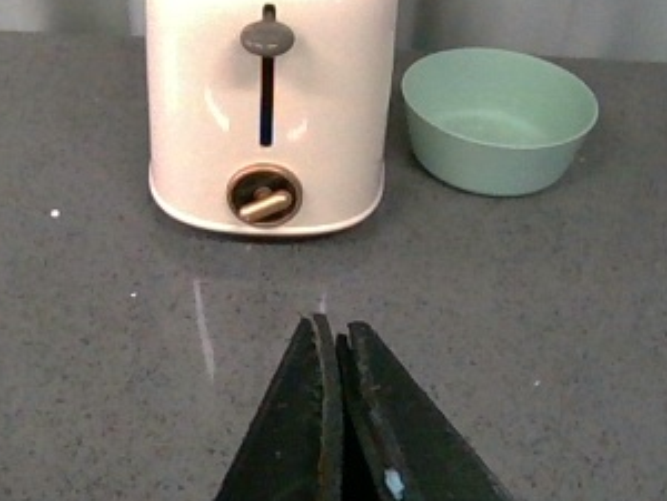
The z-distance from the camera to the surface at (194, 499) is 0.369 m.
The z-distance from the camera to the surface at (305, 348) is 0.093 m.
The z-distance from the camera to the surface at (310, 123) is 0.440 m.
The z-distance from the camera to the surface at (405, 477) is 0.075 m.
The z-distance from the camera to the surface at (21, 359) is 0.420 m.
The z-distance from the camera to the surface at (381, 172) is 0.500 m.
